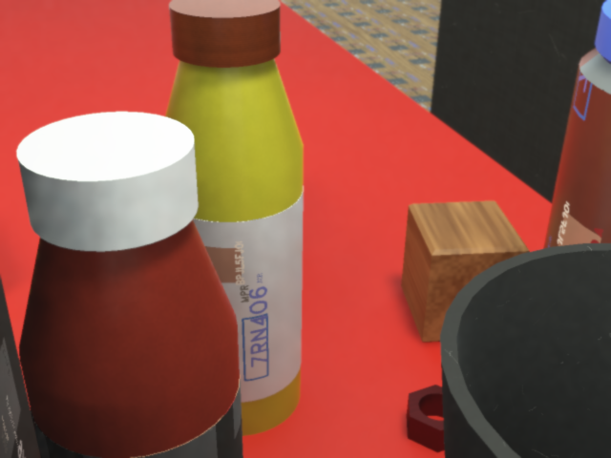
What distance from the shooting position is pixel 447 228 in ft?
0.963

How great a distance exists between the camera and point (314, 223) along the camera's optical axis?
38.3 cm

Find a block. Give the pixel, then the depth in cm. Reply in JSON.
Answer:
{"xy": [451, 255], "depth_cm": 28.0}

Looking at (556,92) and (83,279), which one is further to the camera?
(556,92)

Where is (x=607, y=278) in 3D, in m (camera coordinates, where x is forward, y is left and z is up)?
(0.170, -0.067, -0.011)

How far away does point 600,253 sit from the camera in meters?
0.168

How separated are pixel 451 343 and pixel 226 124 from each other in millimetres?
96

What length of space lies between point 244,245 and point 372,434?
85mm

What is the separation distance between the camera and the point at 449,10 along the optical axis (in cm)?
100.7

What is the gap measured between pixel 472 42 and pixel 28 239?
0.732m

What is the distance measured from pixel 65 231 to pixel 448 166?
1.127 feet

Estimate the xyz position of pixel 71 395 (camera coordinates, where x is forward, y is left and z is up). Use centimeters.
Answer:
(13.6, 4.2, -3.0)

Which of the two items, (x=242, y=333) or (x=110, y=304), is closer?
(x=110, y=304)

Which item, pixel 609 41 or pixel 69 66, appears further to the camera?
pixel 69 66

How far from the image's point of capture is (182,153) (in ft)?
0.426

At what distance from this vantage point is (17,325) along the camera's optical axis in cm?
30.7

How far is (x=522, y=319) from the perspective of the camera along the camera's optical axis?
0.168 meters

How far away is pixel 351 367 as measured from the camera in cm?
28.7
